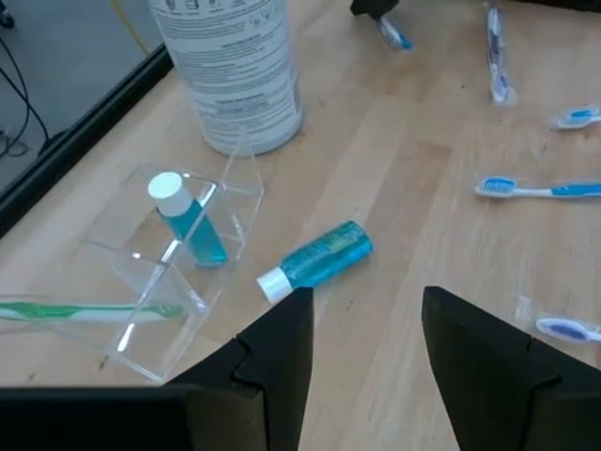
If the white canister slid a bit rightward in the camera's view, would the room between it and the gripper become smaller or larger?
A. larger
B. smaller
B
Scrolling through this picture from its upper end, which of the white canister or the white cap at (168, 192) do you come across first?
A. the white canister
B. the white cap
A
If a tool sits on the left side of the white canister in the camera's view and pushes it sideways, will the white canister move away from the gripper?
A. yes
B. no
B
